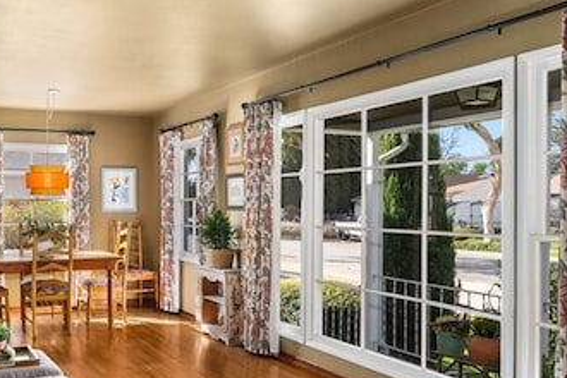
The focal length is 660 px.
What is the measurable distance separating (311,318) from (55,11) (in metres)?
3.10

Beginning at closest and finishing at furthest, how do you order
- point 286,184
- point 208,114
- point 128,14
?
point 128,14 < point 286,184 < point 208,114

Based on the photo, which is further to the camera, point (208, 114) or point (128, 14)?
point (208, 114)

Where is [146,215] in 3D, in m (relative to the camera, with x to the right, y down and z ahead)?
(-1.87, 0.36, 8.79)

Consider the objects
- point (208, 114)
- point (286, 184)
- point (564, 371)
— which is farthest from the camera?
point (208, 114)

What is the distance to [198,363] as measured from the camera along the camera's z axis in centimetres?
544

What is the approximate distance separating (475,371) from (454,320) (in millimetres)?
338

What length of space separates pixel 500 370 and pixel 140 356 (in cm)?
308

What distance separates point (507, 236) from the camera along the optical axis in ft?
12.3

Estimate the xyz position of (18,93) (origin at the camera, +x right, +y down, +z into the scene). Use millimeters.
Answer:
(-2885, -1042, 6883)

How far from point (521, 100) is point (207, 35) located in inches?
85.1

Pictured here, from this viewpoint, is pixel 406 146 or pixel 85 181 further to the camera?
pixel 85 181

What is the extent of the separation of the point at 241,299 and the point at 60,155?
11.8ft

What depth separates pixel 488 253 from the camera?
164 inches

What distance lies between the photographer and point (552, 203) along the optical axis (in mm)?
3664

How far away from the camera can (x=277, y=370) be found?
536cm

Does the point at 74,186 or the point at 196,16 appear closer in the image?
the point at 196,16

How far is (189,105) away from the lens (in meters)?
7.69

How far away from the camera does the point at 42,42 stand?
4731 mm

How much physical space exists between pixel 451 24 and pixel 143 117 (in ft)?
18.2

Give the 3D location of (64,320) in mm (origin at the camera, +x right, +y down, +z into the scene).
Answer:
(-2395, 1437, 6908)

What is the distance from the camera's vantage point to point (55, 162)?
8.32m

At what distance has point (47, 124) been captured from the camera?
8.15 meters
